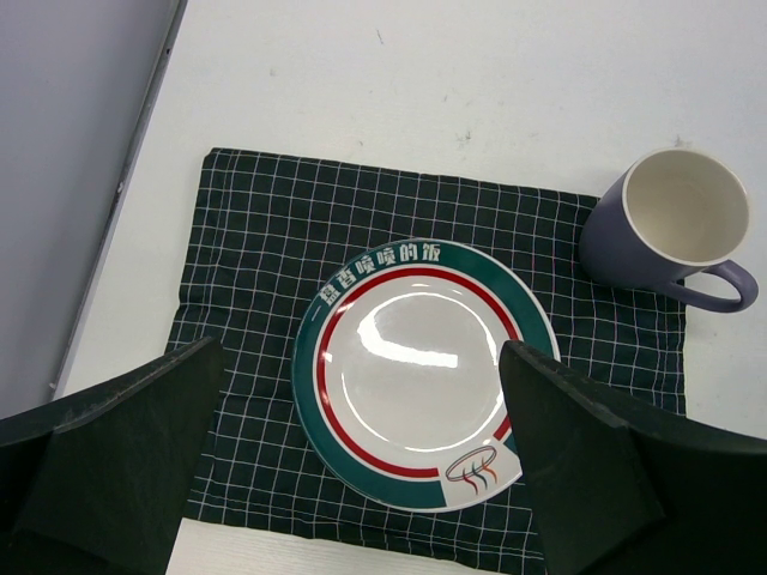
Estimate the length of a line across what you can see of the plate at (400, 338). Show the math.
Actual size ≈ 19.6 cm
Edge pixels: (378, 501), (460, 244)
Size in pixels = √((460 − 378)² + (501 − 244)²) = 270 px
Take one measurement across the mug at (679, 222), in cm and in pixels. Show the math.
Actual size ≈ 10.3 cm
Edge pixels: (662, 293), (697, 151)
Size in pixels = √((697 − 662)² + (293 − 151)²) = 146 px
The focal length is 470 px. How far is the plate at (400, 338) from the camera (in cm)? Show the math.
Distance from the camera = focal length × actual size / size in pixels = 470 × 19.6 / 270 = 34.1 cm
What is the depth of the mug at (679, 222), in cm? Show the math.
Distance from the camera = focal length × actual size / size in pixels = 470 × 10.3 / 146 = 33.2 cm
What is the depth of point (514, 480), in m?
0.33
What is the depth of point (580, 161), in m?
0.40
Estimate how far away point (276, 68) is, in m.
0.42
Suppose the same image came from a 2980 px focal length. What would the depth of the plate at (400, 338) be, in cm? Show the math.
Distance from the camera = focal length × actual size / size in pixels = 2980 × 19.6 / 270 = 216.3 cm
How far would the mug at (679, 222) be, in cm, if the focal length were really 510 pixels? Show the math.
Distance from the camera = focal length × actual size / size in pixels = 510 × 10.3 / 146 = 36.0 cm
